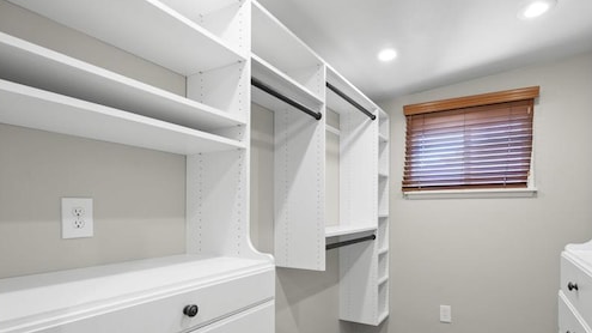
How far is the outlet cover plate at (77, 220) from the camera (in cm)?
102.7
